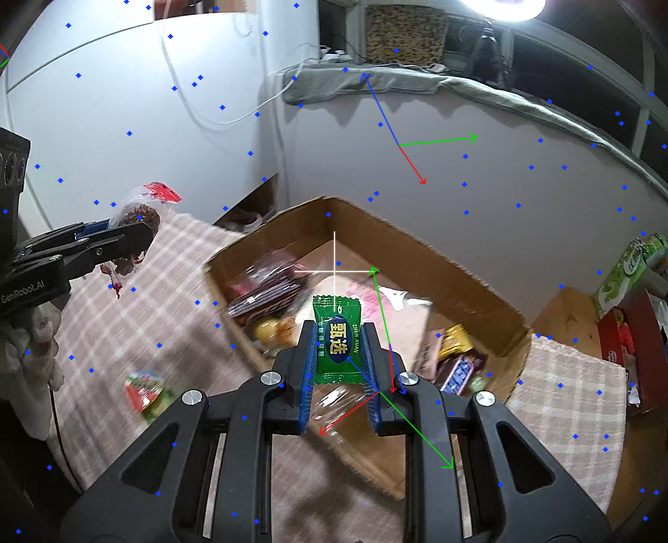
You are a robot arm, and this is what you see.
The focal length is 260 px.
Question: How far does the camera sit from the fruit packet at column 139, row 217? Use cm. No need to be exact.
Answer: roughly 13 cm

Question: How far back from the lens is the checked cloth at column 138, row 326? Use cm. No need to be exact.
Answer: roughly 24 cm

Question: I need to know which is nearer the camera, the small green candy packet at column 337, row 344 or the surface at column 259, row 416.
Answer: the surface at column 259, row 416

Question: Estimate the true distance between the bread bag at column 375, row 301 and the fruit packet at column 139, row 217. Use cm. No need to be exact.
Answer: roughly 19 cm

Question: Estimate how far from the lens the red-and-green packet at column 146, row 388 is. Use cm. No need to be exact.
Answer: roughly 17 cm

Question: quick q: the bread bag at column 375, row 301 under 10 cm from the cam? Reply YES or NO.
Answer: NO

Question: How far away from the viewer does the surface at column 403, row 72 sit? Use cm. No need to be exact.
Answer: roughly 43 cm

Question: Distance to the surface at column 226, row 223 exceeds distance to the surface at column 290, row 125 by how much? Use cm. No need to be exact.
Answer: roughly 13 cm

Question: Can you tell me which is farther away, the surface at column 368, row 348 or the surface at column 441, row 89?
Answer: the surface at column 441, row 89

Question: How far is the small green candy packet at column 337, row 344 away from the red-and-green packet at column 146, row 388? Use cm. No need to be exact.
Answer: roughly 20 cm

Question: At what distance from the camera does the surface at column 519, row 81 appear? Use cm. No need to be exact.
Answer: roughly 72 cm

